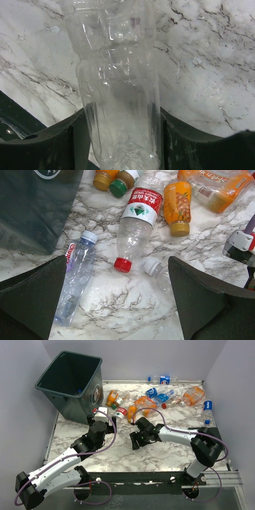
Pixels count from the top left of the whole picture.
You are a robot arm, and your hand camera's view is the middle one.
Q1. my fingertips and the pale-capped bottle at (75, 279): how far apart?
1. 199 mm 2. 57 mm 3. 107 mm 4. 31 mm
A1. 1

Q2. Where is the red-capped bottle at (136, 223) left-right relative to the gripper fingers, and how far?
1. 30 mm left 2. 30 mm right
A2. 2

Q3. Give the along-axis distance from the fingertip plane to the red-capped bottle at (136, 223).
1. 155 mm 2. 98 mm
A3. 1

